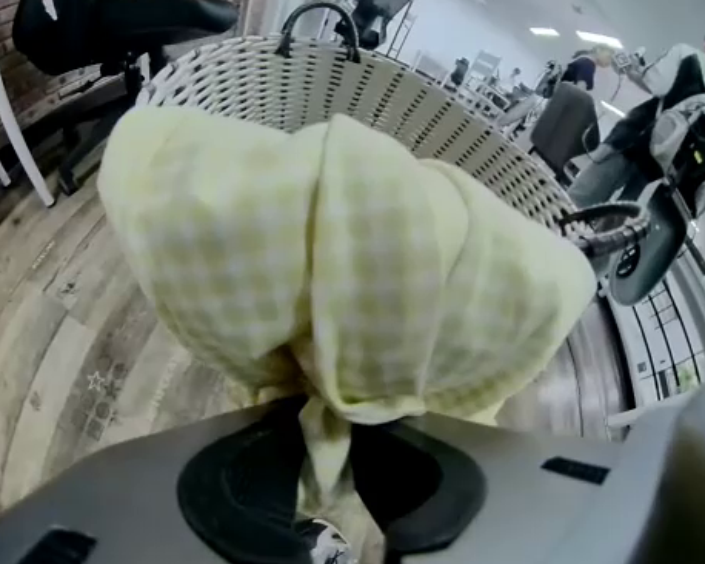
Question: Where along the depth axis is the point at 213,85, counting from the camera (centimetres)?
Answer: Approximately 14.9 centimetres

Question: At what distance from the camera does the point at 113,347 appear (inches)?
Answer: Approximately 10.8 inches

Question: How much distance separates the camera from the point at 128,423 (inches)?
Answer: Approximately 9.2 inches

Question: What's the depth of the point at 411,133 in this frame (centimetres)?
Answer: Approximately 36.4 centimetres

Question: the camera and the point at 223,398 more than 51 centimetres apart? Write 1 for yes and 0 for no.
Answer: 0

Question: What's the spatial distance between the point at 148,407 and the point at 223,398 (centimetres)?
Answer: Approximately 13.2 centimetres

